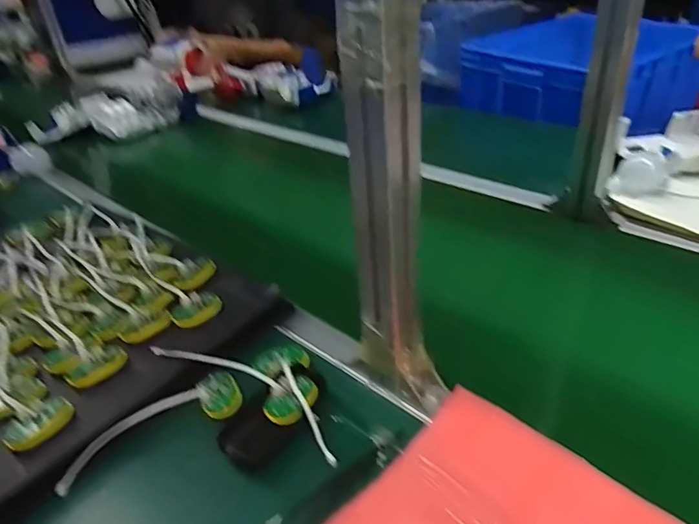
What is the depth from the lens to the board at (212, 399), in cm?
47.4
